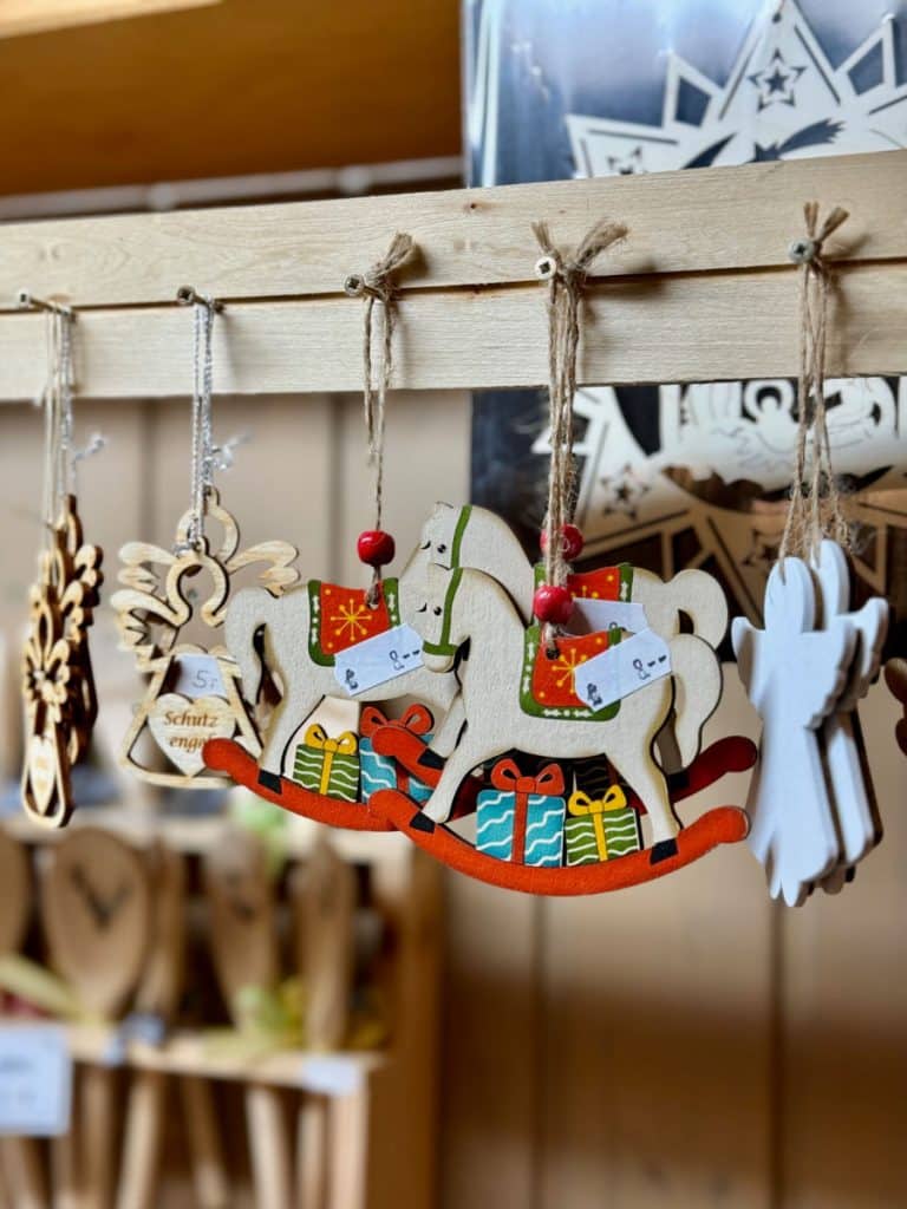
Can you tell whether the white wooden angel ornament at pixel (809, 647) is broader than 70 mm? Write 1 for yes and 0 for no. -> 0
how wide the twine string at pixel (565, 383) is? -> About 7 mm.
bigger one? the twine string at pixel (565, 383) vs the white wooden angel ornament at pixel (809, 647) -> The white wooden angel ornament.
